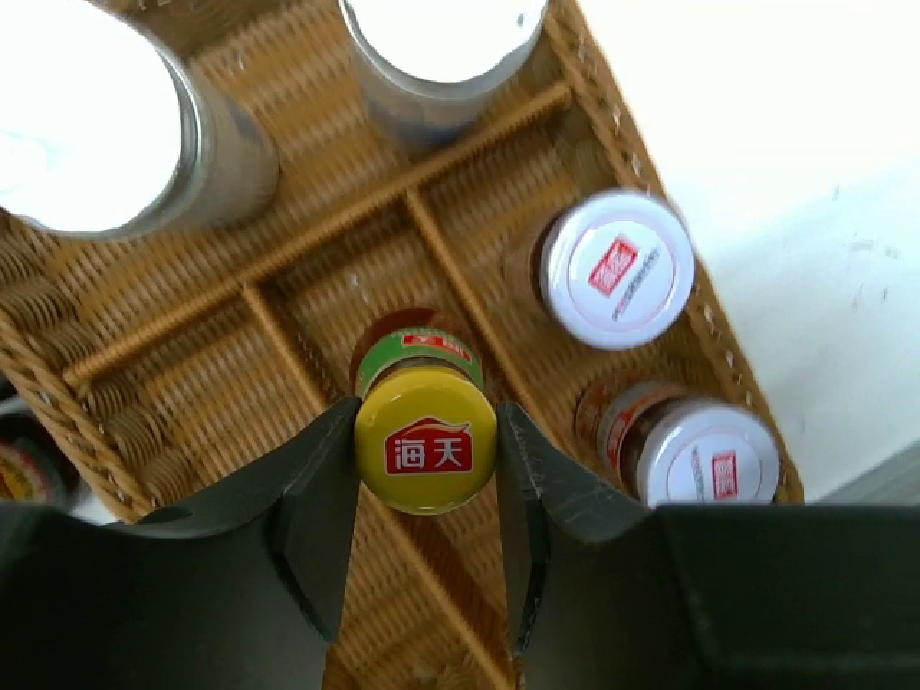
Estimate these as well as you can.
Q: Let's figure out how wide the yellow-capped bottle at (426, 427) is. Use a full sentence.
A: To fit around the yellow-capped bottle at (426, 427), the fingers should spread 3 cm.
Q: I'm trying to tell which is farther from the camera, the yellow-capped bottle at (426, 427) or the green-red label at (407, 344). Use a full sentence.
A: Of the yellow-capped bottle at (426, 427) and the green-red label at (407, 344), the more distant from the viewpoint is the green-red label.
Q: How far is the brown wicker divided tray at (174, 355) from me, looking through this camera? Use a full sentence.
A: Along the camera's viewing axis, the brown wicker divided tray at (174, 355) is 30 cm out.
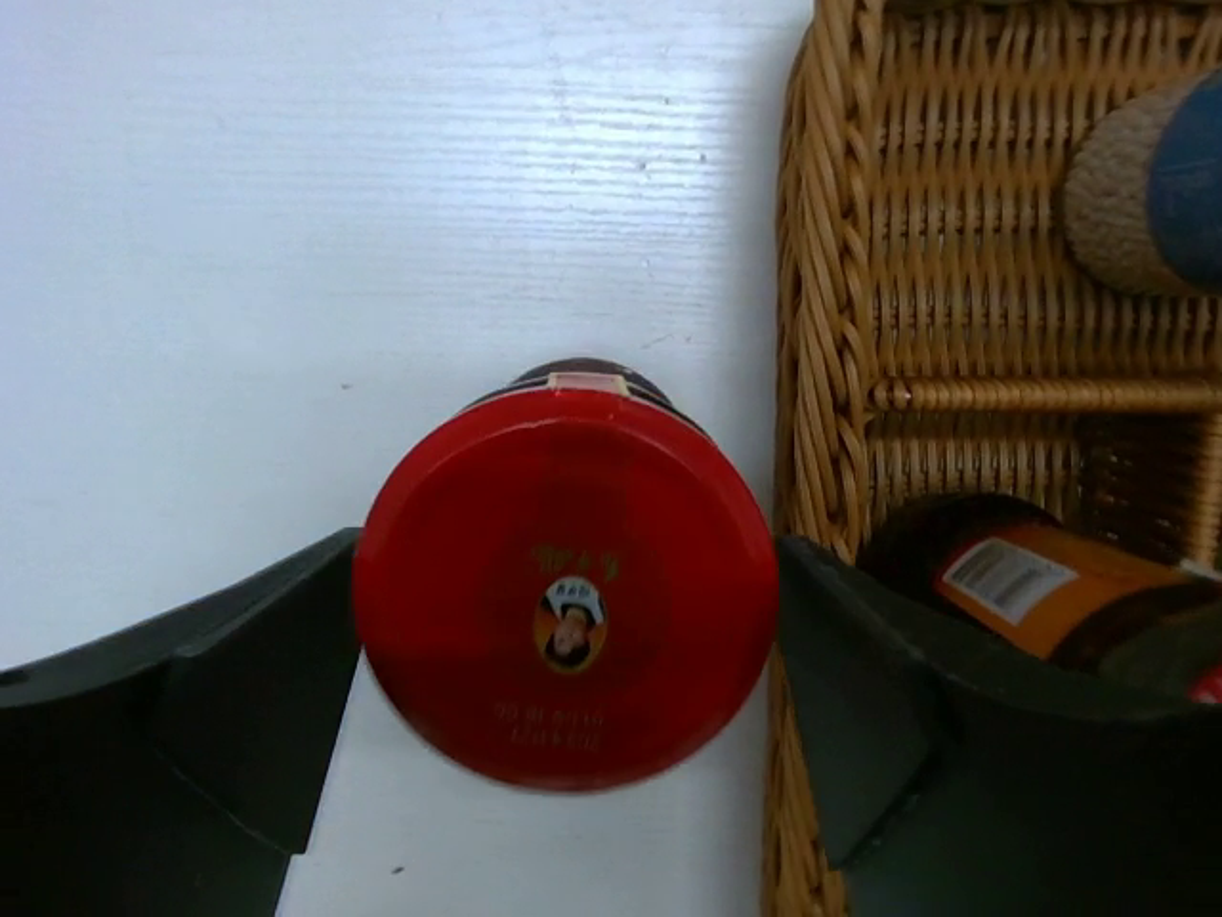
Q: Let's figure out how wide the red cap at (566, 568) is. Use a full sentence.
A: To fit around the red cap at (566, 568), the fingers should spread 6 cm.
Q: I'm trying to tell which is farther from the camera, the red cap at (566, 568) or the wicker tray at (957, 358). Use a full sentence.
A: Of the red cap at (566, 568) and the wicker tray at (957, 358), the more distant from the viewpoint is the wicker tray.
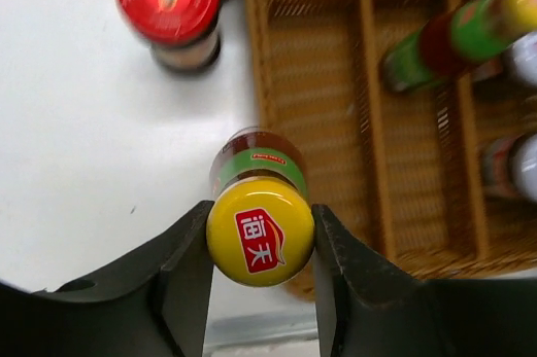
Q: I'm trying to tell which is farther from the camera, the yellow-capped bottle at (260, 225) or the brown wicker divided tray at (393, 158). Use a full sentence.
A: Of the yellow-capped bottle at (260, 225) and the brown wicker divided tray at (393, 158), the more distant from the viewpoint is the brown wicker divided tray.
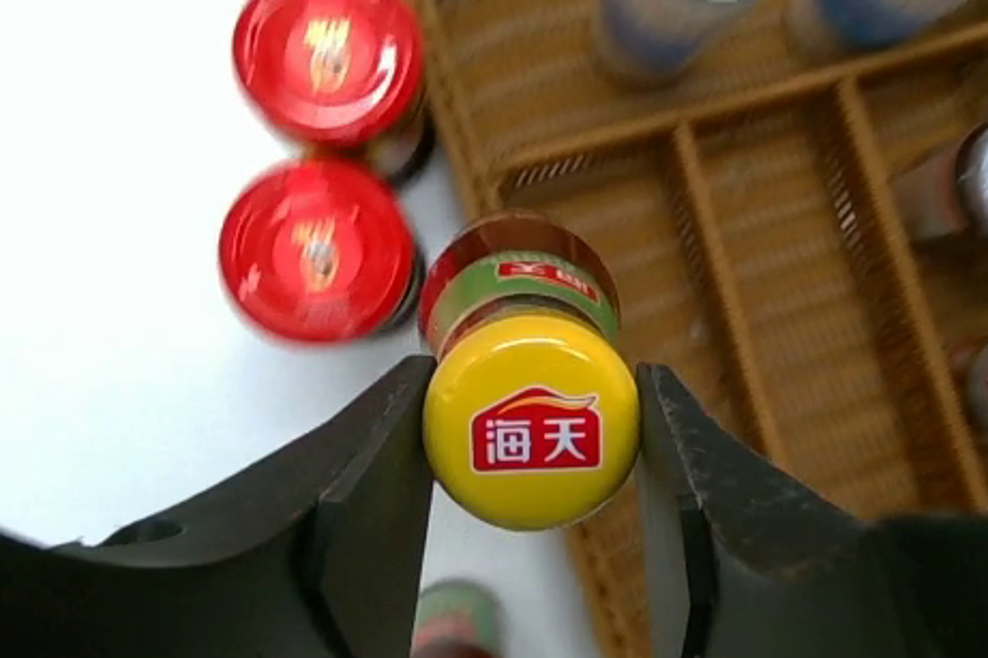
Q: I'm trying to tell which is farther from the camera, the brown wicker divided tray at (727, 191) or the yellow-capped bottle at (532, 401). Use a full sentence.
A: Of the brown wicker divided tray at (727, 191) and the yellow-capped bottle at (532, 401), the more distant from the viewpoint is the brown wicker divided tray.
